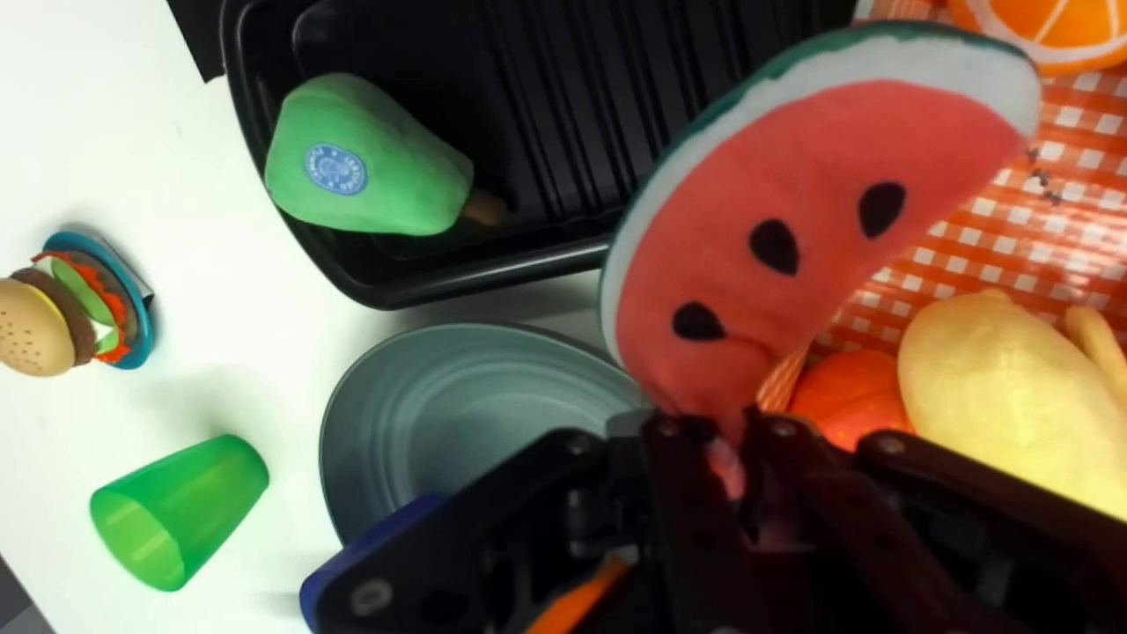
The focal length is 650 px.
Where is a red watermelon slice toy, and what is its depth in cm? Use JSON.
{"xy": [874, 126], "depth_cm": 9.9}
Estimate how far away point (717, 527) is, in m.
0.09
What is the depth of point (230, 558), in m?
0.53
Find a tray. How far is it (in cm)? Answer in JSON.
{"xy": [557, 84], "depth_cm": 26.3}
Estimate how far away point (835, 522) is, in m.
0.09
